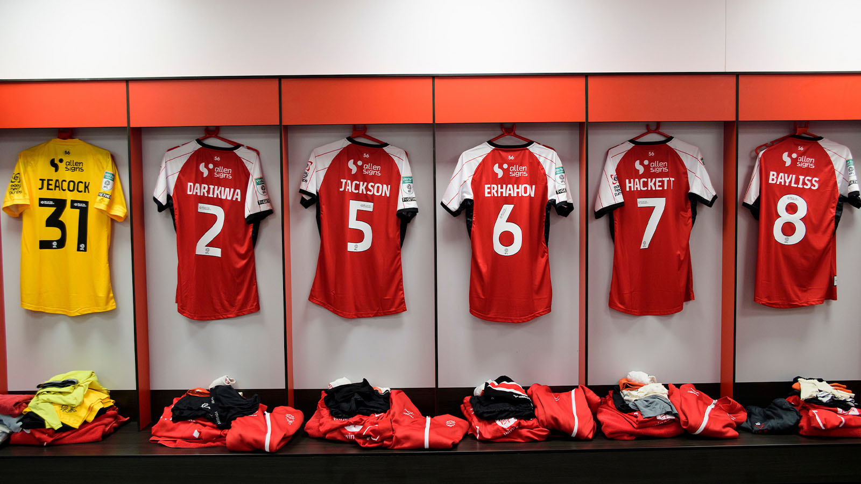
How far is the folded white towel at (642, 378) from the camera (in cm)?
276.6
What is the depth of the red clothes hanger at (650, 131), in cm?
279.1
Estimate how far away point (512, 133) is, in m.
2.762
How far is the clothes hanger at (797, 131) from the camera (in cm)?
277.9
